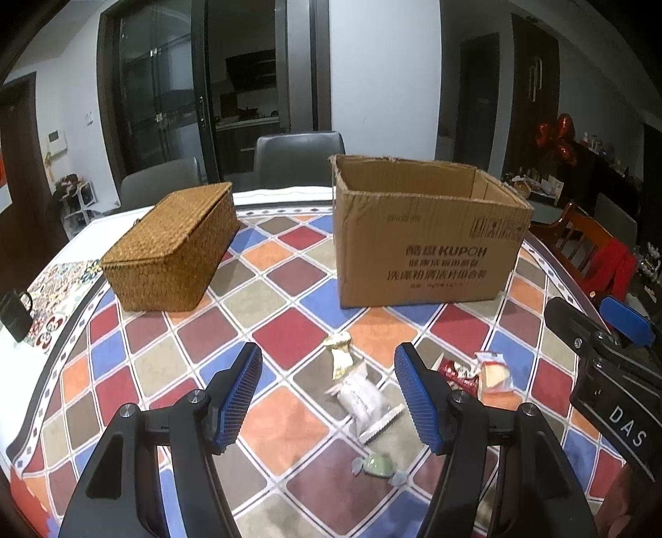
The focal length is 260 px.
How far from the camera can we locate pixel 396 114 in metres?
1.112

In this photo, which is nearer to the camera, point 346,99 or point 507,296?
point 507,296

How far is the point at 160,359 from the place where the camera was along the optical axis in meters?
0.251

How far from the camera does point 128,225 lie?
1.868ft

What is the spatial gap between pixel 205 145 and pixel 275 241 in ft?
4.320

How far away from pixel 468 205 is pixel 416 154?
4.207ft

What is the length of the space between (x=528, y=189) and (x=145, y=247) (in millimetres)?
2552

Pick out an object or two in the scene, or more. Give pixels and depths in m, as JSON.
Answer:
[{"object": "white packet", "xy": [361, 399], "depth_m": 0.198}]

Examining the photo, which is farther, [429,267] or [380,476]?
[429,267]

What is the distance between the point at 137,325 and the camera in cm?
29.0

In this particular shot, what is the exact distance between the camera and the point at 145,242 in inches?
11.20

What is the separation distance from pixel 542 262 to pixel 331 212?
0.470m

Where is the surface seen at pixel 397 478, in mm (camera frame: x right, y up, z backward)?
(58, -163, -159)

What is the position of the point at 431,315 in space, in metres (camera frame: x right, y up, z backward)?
(0.130, -0.043, -0.302)

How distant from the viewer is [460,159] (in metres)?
2.803

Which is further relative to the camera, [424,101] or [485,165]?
[485,165]

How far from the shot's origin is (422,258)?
26.1 centimetres

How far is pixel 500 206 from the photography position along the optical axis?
0.214 metres
